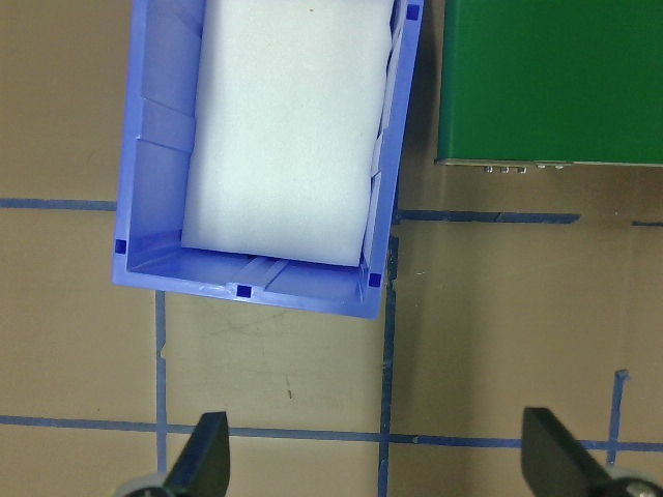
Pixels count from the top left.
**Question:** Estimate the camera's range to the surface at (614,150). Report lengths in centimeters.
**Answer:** 39.6

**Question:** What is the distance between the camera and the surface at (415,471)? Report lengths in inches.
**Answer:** 20.2

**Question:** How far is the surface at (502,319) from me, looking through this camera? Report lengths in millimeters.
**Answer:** 489

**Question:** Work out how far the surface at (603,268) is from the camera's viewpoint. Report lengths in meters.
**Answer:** 0.478

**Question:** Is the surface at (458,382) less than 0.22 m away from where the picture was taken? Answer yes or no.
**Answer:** No.

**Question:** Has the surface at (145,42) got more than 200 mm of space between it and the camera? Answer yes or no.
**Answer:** Yes.

